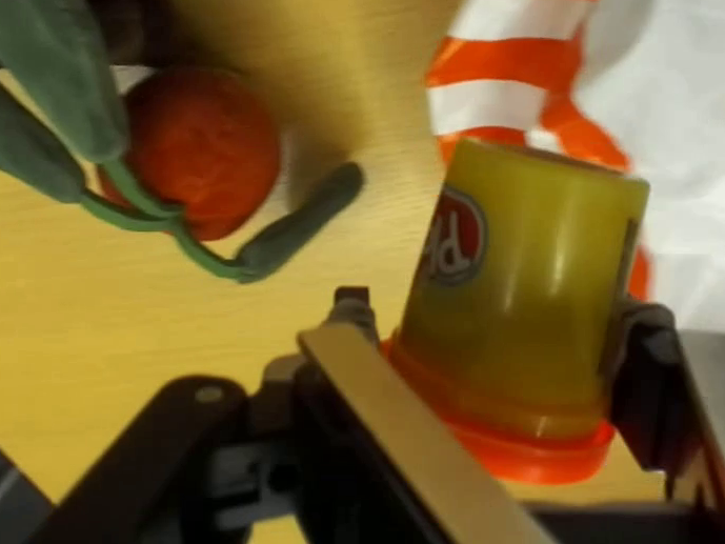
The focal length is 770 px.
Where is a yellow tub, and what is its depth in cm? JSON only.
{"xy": [522, 295], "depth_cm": 13.7}
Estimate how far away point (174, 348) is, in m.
0.509
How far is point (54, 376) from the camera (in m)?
0.548
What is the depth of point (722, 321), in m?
0.295
